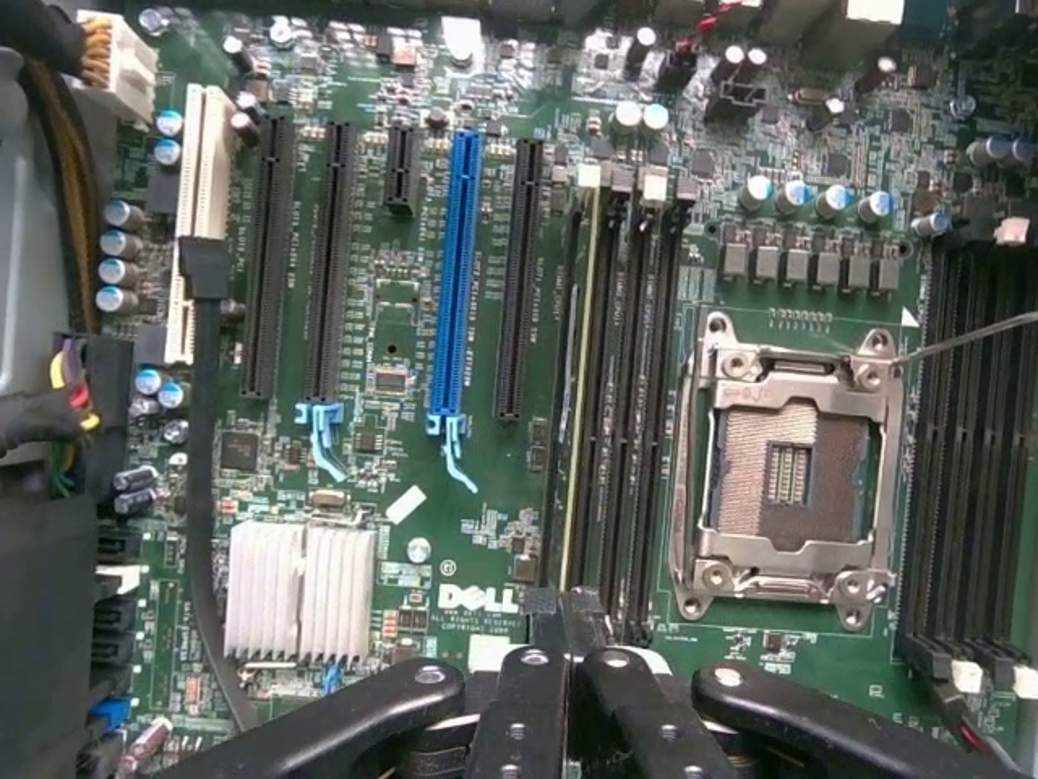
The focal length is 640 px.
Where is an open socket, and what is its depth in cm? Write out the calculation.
Position in the image: (795, 471)
Edge pixels: (779, 599), (797, 351)
Apparent span = √((797 - 779)² + (599 - 351)²) = 249 px
Real span ≈ 8.3 cm
Depth = focal length · real span / apparent span = 640 · 8.3 / 249 = 21.3 cm
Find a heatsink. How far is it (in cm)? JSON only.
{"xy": [300, 589], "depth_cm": 20.4}
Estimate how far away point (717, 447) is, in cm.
21.2
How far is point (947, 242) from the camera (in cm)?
20.9
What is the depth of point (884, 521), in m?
0.215
